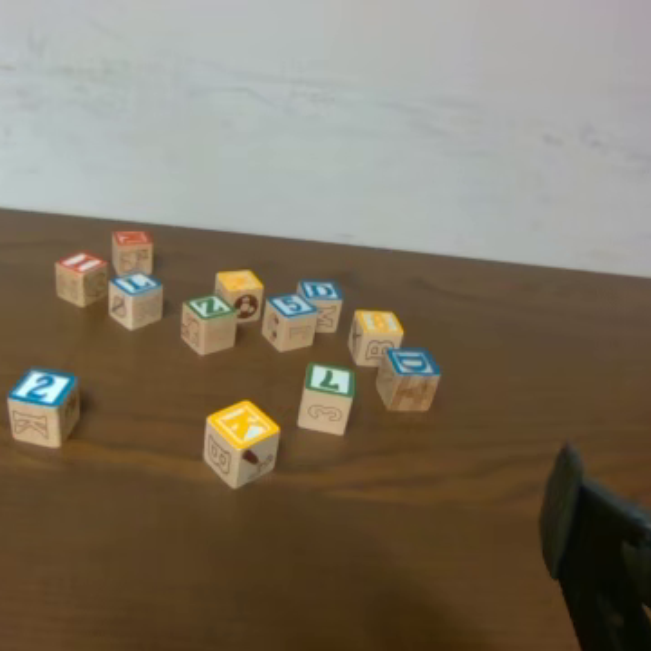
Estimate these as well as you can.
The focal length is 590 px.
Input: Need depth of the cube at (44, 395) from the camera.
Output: roughly 12.8 in
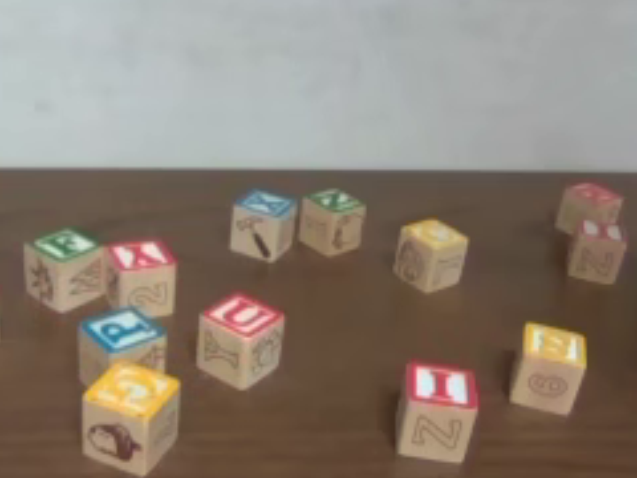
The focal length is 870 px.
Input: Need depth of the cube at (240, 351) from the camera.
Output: roughly 15.6 in
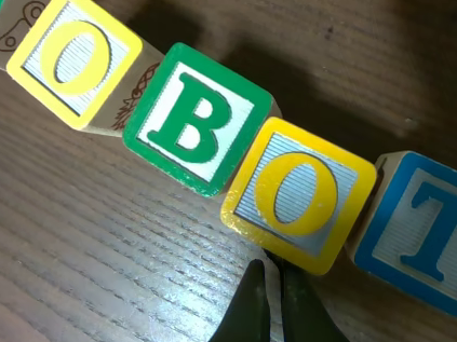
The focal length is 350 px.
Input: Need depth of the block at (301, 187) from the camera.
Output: roughly 3.3 in
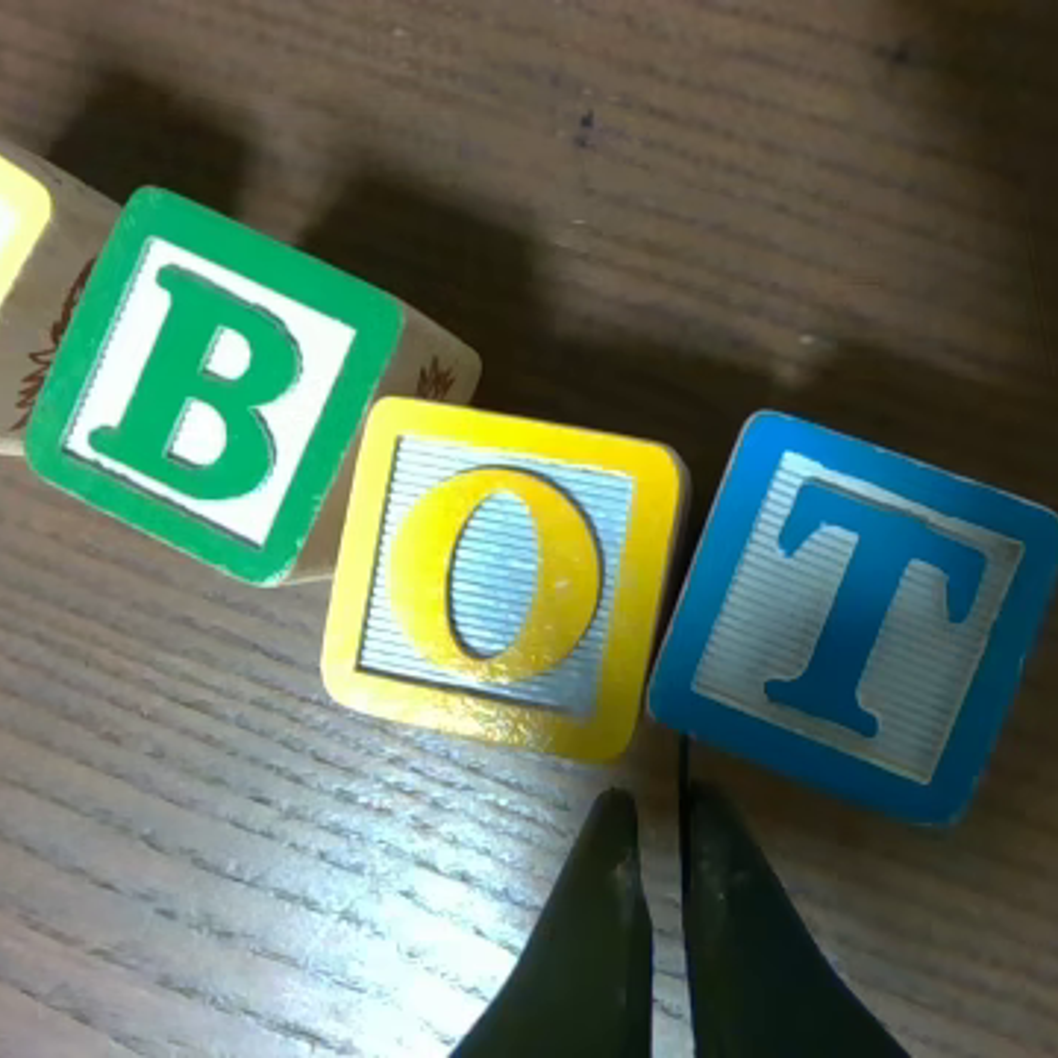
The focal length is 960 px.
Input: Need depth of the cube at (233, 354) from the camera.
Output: roughly 3.5 in
